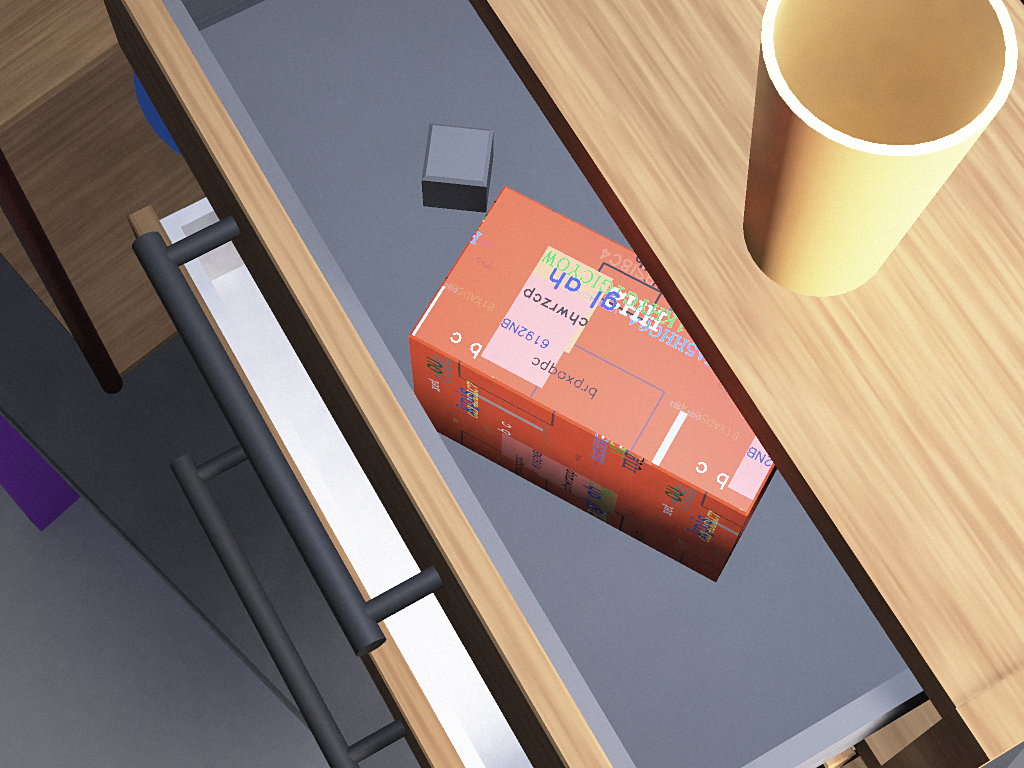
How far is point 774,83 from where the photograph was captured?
454 mm

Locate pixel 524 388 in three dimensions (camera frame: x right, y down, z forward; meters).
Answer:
(0.004, 0.001, 0.561)

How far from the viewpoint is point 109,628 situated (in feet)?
6.143

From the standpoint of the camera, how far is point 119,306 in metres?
1.120

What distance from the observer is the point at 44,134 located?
1.164 m

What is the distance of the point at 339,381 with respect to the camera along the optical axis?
22.34 inches

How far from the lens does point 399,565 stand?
835 mm

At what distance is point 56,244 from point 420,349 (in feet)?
2.052

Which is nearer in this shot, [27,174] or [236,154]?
[236,154]

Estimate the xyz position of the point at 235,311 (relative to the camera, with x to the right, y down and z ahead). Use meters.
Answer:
(-0.137, -0.036, 0.881)

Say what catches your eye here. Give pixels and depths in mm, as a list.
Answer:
- cup (873, 93): 525 mm
- box (587, 385): 561 mm

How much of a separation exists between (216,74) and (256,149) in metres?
0.033

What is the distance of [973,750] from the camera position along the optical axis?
51.0 cm

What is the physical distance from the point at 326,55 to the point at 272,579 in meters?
0.448

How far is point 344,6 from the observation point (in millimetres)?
705

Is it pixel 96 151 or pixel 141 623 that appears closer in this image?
pixel 96 151

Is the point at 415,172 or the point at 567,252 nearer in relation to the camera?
the point at 567,252

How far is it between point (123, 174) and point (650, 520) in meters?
0.655
